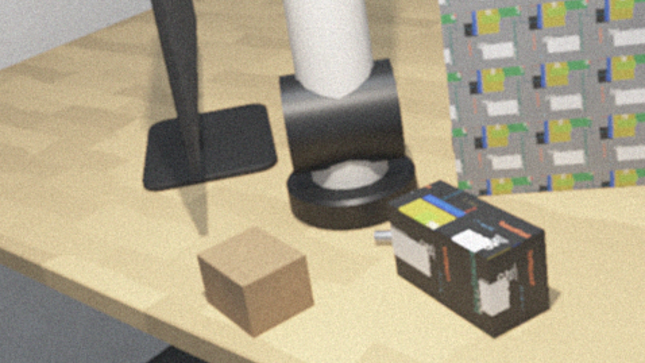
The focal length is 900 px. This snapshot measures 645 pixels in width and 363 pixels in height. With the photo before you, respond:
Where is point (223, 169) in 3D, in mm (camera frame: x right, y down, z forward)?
(-120, -15, 1088)

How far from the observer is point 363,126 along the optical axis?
2.940 feet

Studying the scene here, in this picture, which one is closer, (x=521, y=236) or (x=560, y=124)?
(x=521, y=236)

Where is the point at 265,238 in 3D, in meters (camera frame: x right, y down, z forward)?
(-0.053, 0.052, 0.831)

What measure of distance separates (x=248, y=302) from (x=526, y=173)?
336 millimetres

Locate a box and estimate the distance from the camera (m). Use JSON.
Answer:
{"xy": [255, 280], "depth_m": 0.769}

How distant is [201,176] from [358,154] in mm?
247

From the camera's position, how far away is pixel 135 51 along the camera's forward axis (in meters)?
1.64

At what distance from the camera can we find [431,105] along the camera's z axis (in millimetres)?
1195

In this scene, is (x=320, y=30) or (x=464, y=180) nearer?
(x=320, y=30)

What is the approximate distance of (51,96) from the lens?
58.09 inches

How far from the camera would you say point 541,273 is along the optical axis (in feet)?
2.45

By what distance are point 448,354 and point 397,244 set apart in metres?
0.12

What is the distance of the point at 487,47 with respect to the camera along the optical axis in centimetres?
88.0

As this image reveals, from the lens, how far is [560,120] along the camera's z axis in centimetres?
90.5

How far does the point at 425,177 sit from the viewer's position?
1013mm

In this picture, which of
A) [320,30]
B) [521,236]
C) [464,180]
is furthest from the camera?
[464,180]

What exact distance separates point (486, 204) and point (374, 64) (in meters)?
0.22

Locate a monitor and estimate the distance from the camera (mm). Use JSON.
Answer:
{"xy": [224, 130], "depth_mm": 1200}
